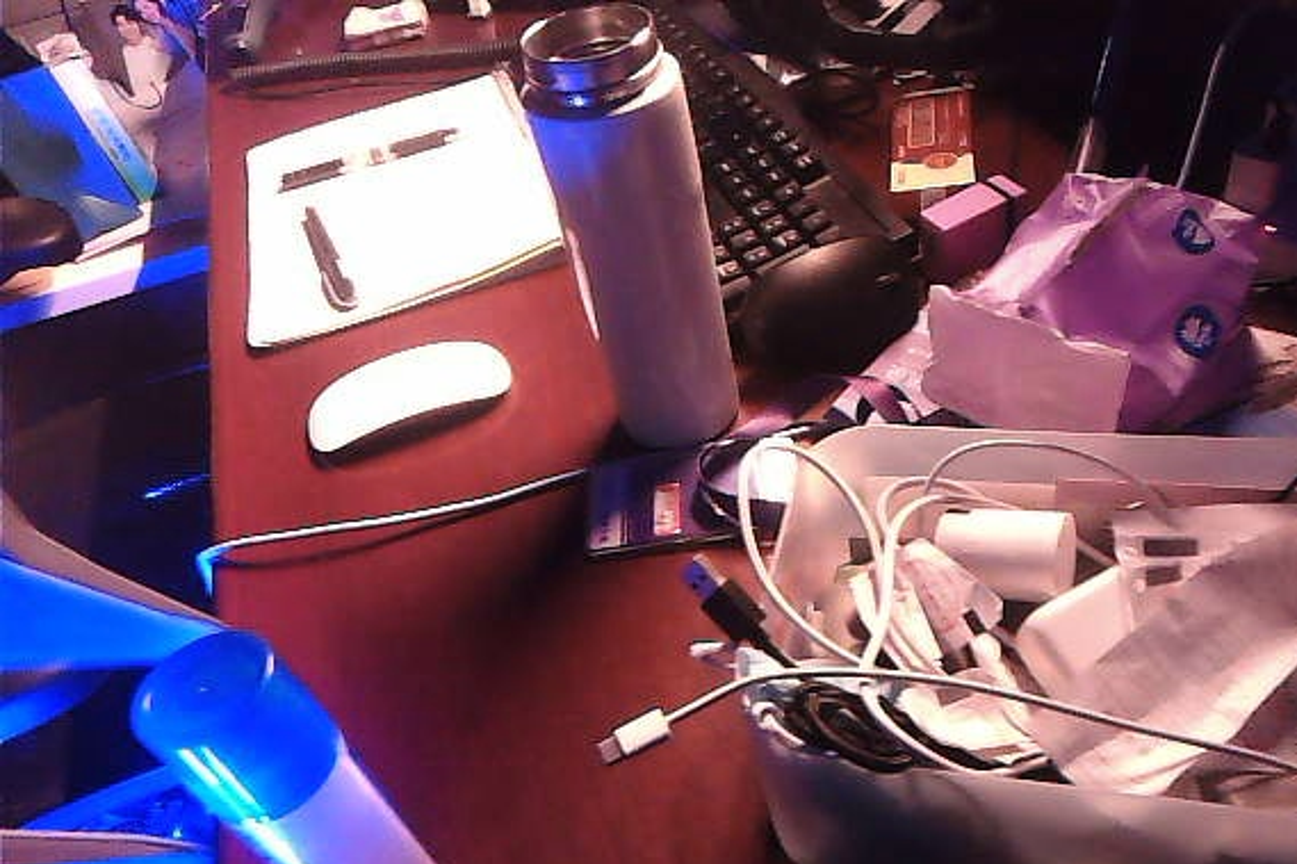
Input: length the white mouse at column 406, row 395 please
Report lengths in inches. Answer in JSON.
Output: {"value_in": 4.6}
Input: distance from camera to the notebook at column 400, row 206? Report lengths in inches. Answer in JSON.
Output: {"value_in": 29.1}
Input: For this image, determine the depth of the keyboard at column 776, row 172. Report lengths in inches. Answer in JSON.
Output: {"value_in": 25.2}
